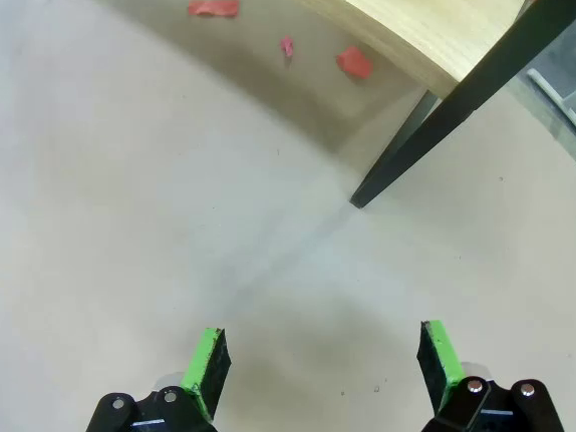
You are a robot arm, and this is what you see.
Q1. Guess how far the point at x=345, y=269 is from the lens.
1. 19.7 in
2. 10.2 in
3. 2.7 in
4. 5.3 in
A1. 2

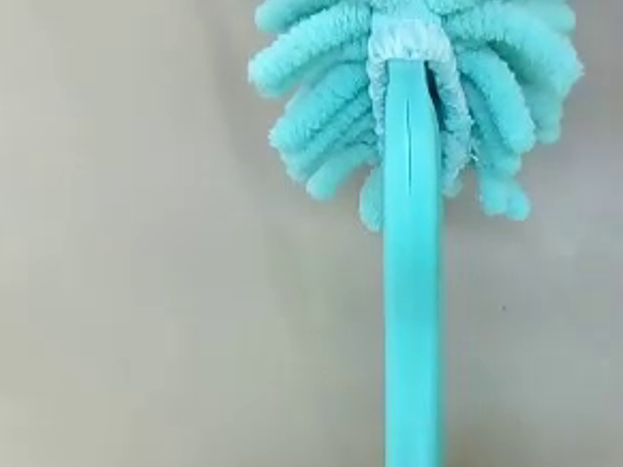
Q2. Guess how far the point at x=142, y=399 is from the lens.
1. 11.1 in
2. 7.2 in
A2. 1

